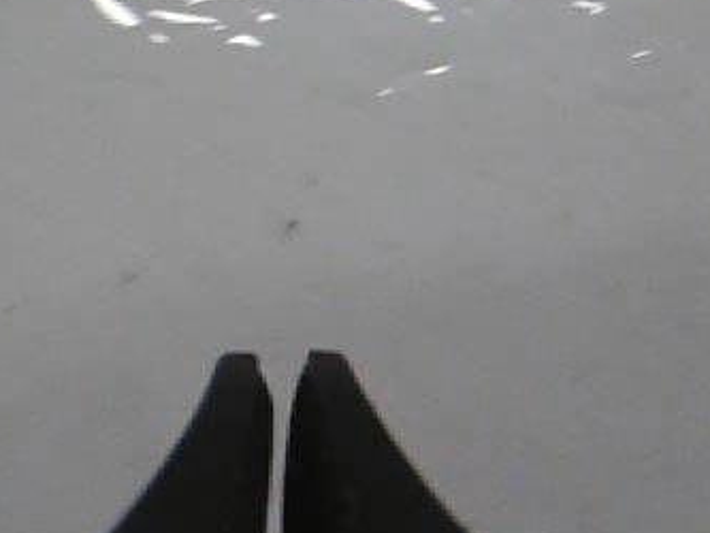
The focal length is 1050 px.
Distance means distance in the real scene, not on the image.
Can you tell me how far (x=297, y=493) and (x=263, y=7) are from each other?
105 mm

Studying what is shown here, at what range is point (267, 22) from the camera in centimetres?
18.1

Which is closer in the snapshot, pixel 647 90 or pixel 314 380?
pixel 314 380

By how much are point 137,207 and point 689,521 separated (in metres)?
0.105

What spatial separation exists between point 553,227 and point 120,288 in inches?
2.99

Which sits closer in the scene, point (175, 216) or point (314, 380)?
point (314, 380)

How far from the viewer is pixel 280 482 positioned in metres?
0.163

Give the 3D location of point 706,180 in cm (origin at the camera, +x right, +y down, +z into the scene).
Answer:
(6.4, -1.6, 19.7)

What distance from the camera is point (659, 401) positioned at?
0.188 m

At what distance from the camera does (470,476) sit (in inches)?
7.08

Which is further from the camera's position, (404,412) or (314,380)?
(404,412)

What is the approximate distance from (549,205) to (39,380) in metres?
0.091

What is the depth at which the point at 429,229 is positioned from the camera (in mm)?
183

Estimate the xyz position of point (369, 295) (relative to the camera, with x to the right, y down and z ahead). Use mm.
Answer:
(2, 5, 179)

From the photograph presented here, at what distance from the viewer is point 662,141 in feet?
0.643

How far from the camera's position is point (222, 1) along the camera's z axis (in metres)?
0.180

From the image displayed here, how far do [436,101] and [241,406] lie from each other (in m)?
0.100

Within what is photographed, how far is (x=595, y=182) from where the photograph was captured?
19.2cm

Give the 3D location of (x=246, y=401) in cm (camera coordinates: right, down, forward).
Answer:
(-1.0, 1.3, 10.1)

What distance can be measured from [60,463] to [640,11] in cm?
13.1

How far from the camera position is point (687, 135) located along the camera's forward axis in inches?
7.77
